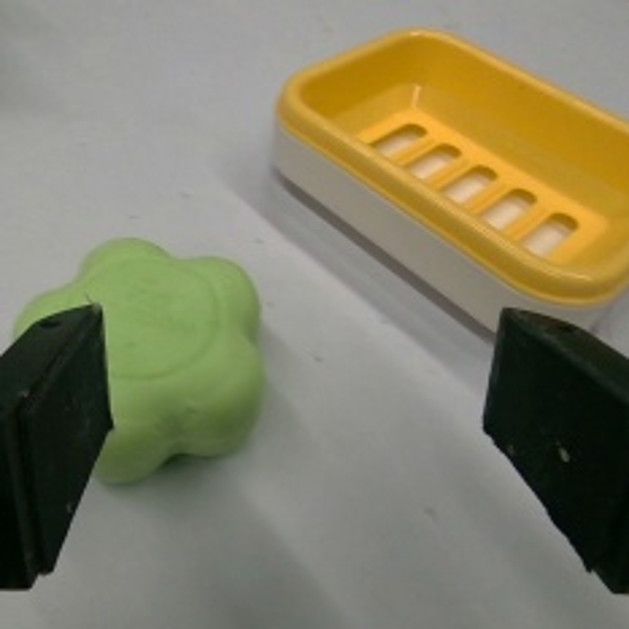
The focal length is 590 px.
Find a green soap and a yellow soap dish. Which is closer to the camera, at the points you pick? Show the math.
Green soap: at (179, 303), depth ~ 14.5 cm
Yellow soap dish: at (525, 198), depth ~ 21.9 cm
Depths: 14.5 < 21.9
Closer to the camera: green soap
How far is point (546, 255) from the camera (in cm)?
20.1
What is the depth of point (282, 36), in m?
0.304
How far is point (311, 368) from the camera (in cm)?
17.7
